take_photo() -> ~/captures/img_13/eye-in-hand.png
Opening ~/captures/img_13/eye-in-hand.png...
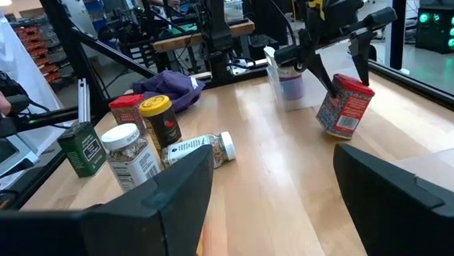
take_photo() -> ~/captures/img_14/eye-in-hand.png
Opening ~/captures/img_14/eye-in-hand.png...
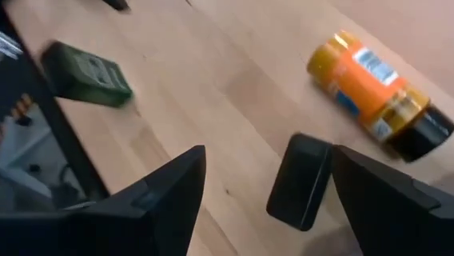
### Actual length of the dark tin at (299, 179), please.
5.9 cm

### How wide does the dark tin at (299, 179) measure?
3.3 cm

